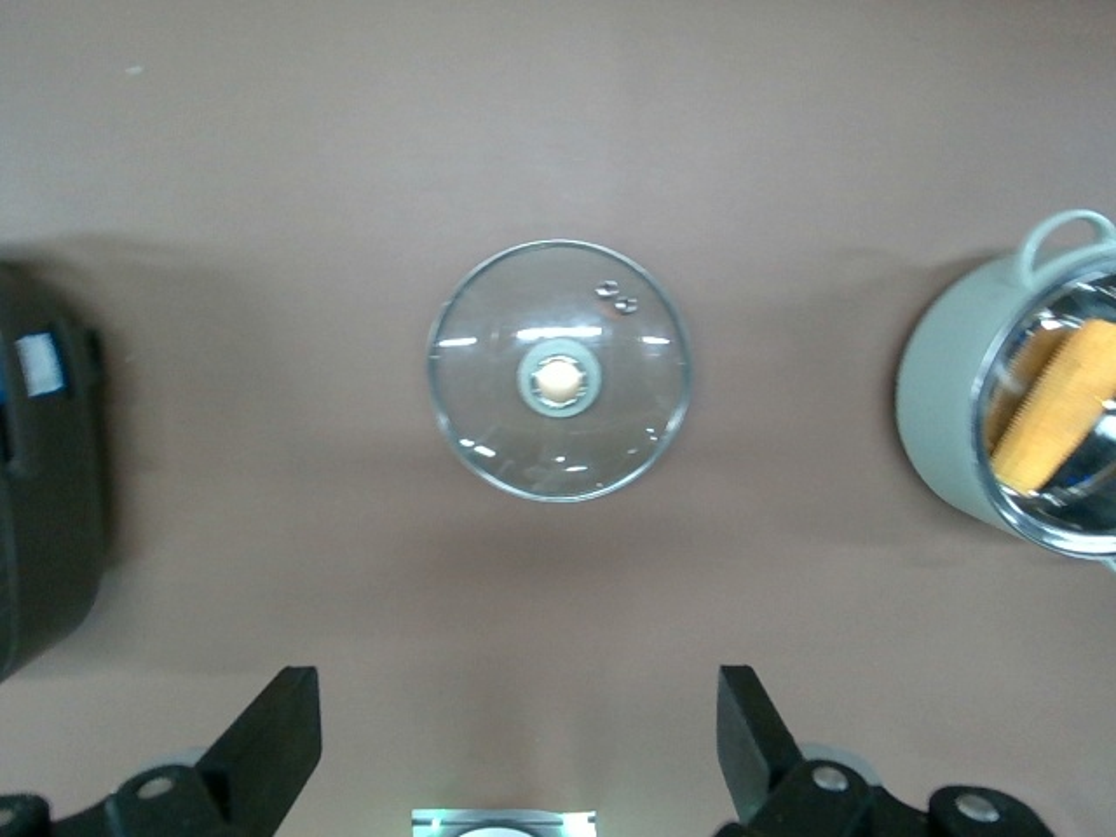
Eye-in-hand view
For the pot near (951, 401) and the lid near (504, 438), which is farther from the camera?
lid
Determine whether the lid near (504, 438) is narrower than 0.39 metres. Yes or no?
Yes.
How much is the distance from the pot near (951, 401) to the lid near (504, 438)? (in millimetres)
376
